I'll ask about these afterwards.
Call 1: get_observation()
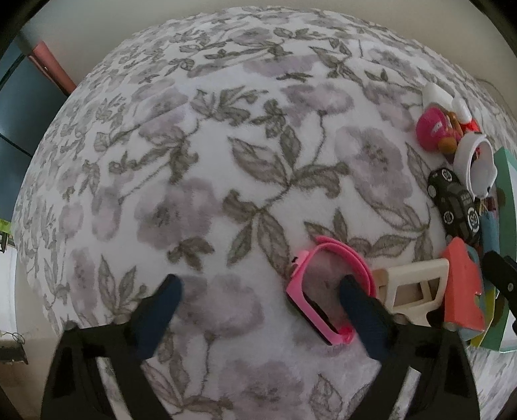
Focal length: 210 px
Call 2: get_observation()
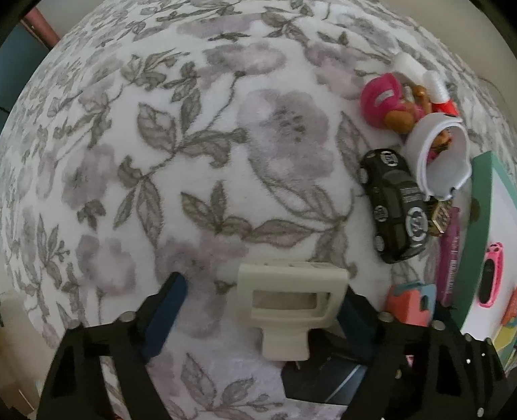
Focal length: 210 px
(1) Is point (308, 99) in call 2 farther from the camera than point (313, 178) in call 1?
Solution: No
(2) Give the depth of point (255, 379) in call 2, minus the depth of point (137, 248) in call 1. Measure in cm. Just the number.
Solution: -5.7
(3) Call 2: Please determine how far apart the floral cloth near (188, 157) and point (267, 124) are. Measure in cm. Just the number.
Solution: 4.6
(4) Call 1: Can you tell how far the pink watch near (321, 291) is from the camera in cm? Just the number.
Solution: 11.9
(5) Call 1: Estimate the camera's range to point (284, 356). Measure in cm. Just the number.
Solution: 10.7
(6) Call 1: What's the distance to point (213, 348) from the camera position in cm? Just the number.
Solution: 11.4
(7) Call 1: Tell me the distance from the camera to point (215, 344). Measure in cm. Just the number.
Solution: 11.5
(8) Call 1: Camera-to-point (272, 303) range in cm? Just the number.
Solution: 12.0
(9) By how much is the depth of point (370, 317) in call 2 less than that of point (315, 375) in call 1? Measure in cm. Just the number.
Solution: 3.3
